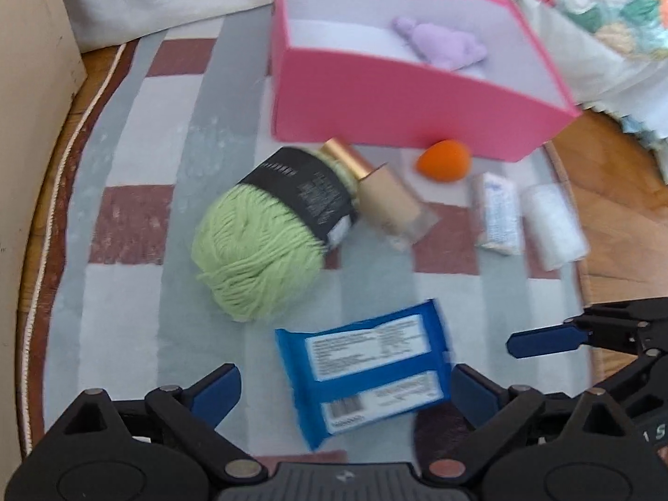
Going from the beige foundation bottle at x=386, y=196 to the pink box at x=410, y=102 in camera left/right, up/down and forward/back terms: 2 centimetres to the right, 8 centimetres up and 1 centimetre back.
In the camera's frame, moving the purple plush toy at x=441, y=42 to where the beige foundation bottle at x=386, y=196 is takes 8 centimetres to the left, 22 centimetres down and 6 centimetres back.
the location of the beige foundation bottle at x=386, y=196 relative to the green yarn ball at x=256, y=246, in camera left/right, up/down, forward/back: 8 centimetres to the right, 5 centimetres up and 7 centimetres forward
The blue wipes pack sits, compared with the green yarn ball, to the right in the photo.
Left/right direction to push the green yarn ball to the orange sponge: right.
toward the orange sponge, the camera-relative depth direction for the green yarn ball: farther
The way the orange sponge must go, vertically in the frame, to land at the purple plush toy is up.
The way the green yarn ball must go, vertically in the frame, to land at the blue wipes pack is down.
